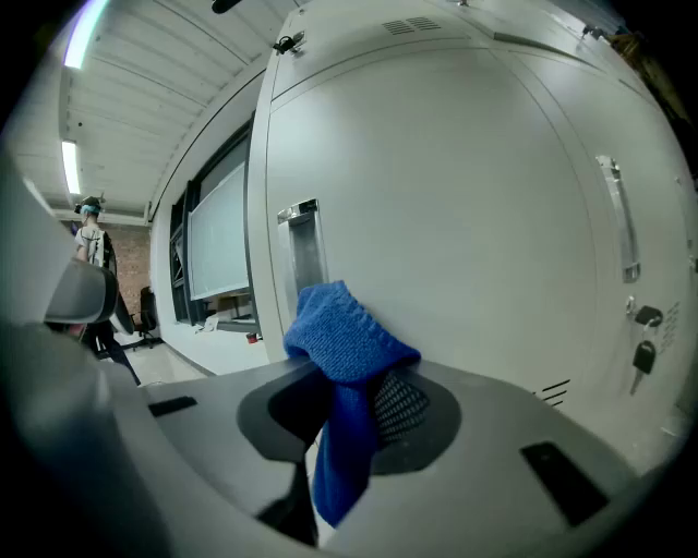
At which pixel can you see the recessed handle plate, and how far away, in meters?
[300, 253], 0.129 meters

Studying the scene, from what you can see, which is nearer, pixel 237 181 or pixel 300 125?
pixel 300 125

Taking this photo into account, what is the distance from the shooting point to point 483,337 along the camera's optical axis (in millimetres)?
85

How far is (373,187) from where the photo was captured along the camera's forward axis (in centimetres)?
10.6

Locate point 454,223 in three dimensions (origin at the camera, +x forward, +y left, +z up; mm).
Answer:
(89, -62, 31)

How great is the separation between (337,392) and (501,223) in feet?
0.46

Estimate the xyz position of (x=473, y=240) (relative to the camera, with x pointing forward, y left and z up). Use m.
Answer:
(0.086, -0.074, 0.021)

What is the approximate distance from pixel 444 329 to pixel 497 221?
0.249 feet

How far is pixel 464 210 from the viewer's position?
8.6cm

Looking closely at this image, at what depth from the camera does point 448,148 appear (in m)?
0.09

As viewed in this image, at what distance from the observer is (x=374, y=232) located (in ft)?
0.35

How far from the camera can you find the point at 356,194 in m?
0.11

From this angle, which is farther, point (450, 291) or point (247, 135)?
point (247, 135)

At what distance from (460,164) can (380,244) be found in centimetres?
7.7

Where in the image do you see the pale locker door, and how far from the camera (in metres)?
(469,186), 0.084 metres

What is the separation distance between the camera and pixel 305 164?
0.409 feet

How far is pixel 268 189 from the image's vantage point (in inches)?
5.56

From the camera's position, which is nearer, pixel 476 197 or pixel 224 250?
pixel 476 197

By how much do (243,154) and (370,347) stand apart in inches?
89.57
